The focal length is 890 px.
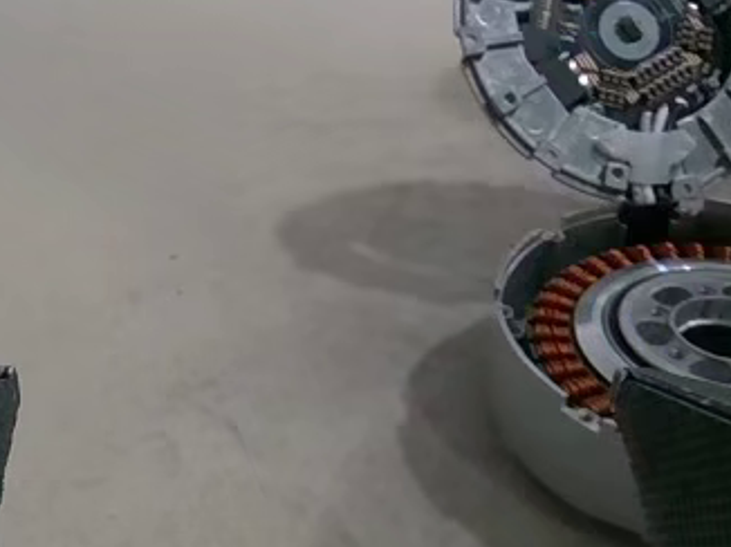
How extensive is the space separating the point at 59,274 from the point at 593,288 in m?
0.138

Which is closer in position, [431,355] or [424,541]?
[424,541]

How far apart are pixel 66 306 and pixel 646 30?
0.156 meters

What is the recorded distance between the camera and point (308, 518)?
0.547 ft

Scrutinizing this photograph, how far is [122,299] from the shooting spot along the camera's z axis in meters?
0.226

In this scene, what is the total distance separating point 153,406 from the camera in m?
0.192

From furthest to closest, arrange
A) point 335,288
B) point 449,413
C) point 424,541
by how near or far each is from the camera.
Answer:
point 335,288
point 449,413
point 424,541

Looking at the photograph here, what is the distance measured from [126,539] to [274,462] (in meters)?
0.034

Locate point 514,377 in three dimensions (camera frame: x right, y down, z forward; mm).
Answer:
(28, 20, 173)

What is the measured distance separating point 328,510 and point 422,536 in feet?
0.061

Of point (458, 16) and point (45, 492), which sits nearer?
point (45, 492)

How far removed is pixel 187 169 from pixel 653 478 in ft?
0.710

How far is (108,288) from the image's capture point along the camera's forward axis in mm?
230

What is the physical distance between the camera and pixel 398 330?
21.7 cm

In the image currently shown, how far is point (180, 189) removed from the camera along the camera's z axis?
0.904 ft

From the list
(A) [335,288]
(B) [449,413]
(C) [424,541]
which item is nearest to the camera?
(C) [424,541]

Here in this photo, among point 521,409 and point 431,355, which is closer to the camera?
point 521,409

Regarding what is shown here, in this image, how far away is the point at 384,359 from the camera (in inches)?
8.16

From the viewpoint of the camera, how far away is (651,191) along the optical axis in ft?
0.690

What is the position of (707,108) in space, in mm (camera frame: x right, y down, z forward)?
(76, -37, 213)

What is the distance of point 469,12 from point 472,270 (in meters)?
0.065

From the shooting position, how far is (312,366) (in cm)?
20.5

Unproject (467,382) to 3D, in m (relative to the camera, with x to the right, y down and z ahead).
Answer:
(0.022, 0.025, 0.201)
